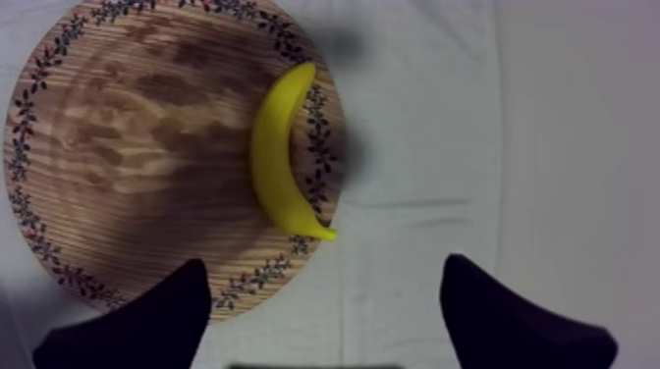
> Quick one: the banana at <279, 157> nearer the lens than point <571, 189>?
yes
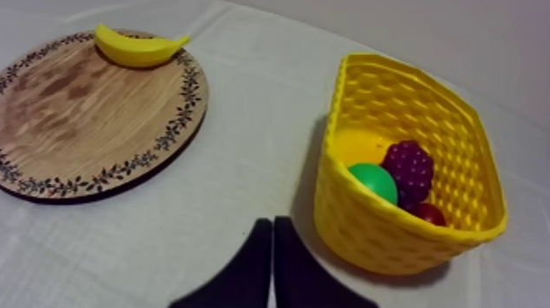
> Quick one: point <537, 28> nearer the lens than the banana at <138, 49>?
no
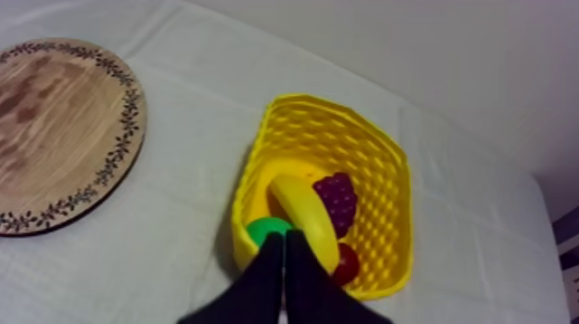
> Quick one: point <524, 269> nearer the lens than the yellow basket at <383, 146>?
no
